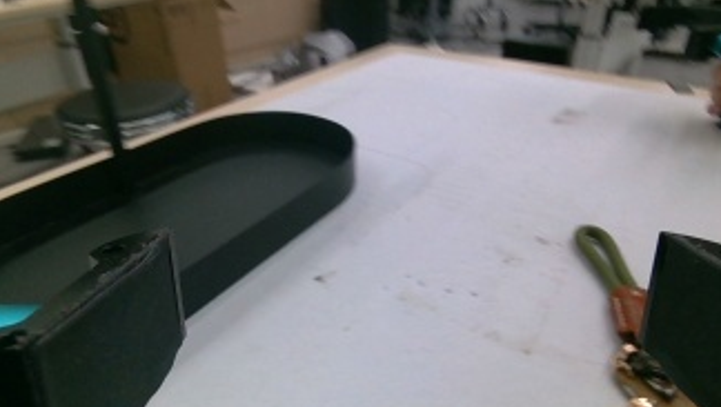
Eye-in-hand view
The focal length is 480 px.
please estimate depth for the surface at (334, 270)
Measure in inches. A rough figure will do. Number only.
11

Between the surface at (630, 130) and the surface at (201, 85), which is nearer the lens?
surface at (630, 130)

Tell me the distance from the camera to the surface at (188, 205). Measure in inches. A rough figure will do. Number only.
14

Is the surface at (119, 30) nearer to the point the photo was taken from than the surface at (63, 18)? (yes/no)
No

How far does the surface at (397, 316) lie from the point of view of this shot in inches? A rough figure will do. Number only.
10

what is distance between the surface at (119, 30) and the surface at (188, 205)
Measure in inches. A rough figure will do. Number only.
86

